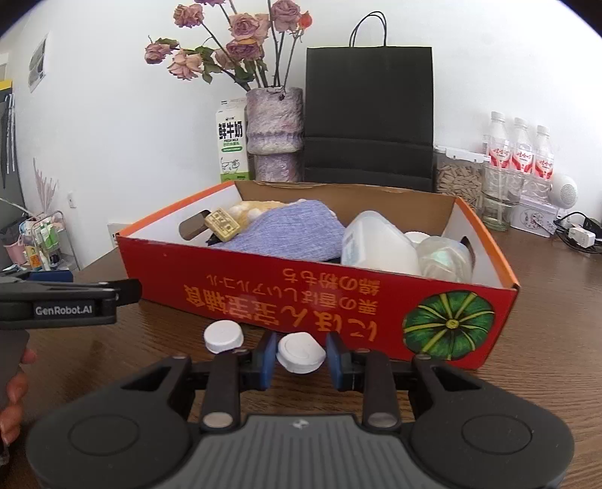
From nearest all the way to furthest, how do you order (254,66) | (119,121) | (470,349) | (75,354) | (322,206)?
(470,349)
(75,354)
(322,206)
(254,66)
(119,121)

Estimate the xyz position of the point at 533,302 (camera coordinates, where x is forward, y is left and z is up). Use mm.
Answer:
(226, -253, -34)

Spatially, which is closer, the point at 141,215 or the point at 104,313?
the point at 104,313

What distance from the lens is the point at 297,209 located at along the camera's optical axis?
0.30 meters

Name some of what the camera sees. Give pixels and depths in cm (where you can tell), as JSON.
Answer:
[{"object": "red cardboard box", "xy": [339, 297], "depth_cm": 16.9}, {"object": "white plastic bottle", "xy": [376, 245], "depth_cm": 19.3}, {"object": "small white cap", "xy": [300, 353], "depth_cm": 12.9}, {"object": "brown wooden table", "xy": [546, 319]}, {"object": "small tan printed box", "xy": [223, 224], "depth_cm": 26.1}, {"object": "lavender knitted cloth", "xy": [289, 233], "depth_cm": 26.9}]

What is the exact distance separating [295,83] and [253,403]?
0.65m

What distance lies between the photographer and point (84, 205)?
1.07m

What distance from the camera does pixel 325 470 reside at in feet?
0.13

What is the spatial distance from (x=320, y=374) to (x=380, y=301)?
0.06 m

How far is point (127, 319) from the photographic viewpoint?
0.23 m

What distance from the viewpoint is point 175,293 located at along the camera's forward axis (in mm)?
226

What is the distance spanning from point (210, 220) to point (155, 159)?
2.462 ft

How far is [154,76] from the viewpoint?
2.133 feet

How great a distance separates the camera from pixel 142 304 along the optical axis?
0.25m

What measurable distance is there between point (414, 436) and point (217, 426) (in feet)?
0.14

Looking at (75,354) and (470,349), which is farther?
(75,354)

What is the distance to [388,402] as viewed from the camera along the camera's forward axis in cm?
6.2

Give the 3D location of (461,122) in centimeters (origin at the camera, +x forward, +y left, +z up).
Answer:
(47.7, -35.1, 32.7)
